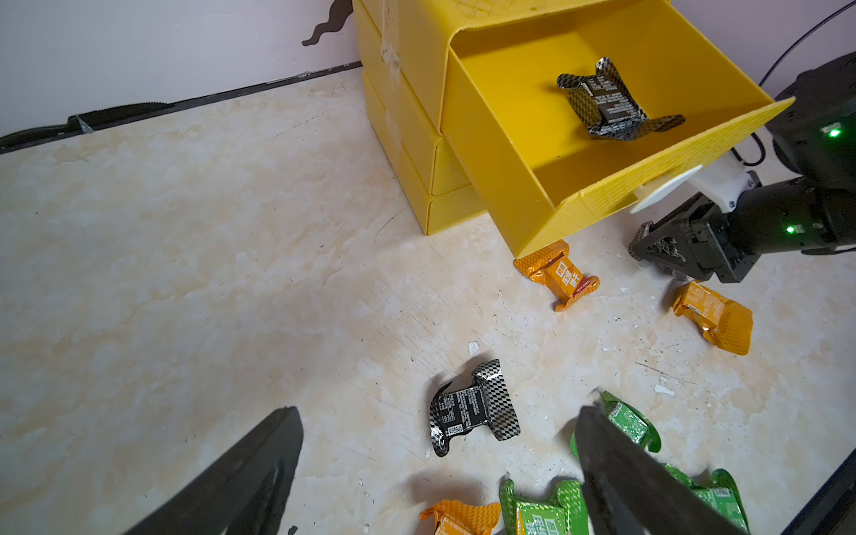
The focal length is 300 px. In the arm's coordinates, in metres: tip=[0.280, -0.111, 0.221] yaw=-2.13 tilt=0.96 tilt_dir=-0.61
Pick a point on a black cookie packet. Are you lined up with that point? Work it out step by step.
Black cookie packet: at (477, 405)
Going straight down, the gripper lands at: (417, 424)
Error right in the image ≈ 0.055 m
Error up in the image ≈ 0.014 m
Image right, in the arm's axes = (cos(yaw), sin(yaw)) = (cos(-2.13), sin(-2.13)) = (-0.531, -0.848)
Image up, in the arm's axes = (-sin(yaw), cos(yaw)) = (0.848, -0.531)
Move = error right × image right + error up × image up = 0.055 × (-0.531, -0.848) + 0.014 × (0.848, -0.531) = (-0.017, -0.054) m
New position = tip + move = (0.280, -0.111) + (-0.017, -0.054) = (0.263, -0.165) m
Distance to move = √((-0.017)² + (-0.054)²) = 0.057 m
Lined up (within 0.02 m)? 0.057 ≥ 0.02, so no
